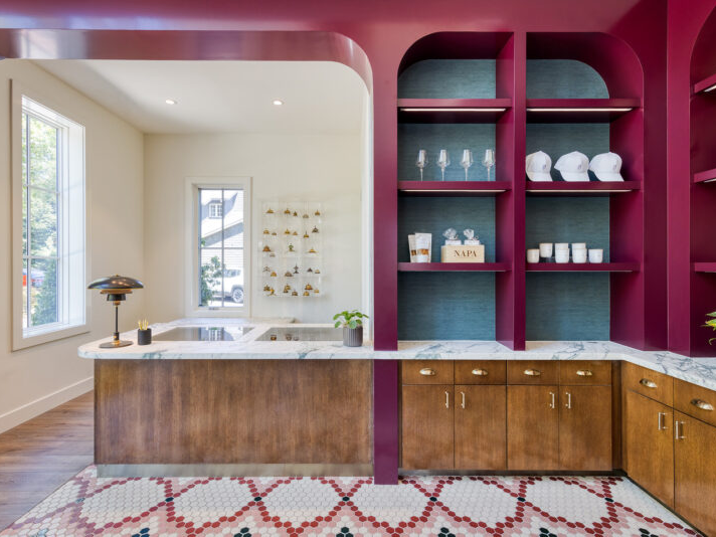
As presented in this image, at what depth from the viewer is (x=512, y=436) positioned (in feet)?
7.49

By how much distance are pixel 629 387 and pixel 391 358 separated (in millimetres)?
1438

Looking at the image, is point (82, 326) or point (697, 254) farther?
point (82, 326)

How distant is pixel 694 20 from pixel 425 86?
62.2 inches

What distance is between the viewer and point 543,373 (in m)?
2.29

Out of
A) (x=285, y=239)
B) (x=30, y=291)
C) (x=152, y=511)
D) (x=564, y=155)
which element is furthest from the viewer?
(x=285, y=239)

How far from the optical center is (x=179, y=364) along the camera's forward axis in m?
2.28

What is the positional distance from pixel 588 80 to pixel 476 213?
123 centimetres

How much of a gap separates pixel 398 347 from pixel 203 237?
3802 millimetres

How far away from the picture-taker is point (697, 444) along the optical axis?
1813 millimetres

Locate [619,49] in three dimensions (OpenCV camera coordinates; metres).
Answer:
(1.68, -1.40, 2.40)

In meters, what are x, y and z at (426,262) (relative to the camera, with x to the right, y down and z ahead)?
(0.44, -0.04, 2.34)

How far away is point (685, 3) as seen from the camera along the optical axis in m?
2.27

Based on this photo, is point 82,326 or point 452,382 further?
point 82,326

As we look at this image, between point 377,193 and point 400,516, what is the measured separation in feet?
6.03

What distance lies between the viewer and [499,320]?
2.59m

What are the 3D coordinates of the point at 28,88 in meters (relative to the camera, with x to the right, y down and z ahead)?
(-2.91, -1.59, 3.20)

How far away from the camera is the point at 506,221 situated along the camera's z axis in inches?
95.8

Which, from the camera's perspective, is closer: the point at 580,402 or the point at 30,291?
the point at 580,402

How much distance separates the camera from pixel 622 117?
8.23 feet

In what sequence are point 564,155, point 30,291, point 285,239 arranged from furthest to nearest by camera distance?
point 285,239
point 30,291
point 564,155

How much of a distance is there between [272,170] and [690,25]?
4232 mm

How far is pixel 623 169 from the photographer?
250 cm
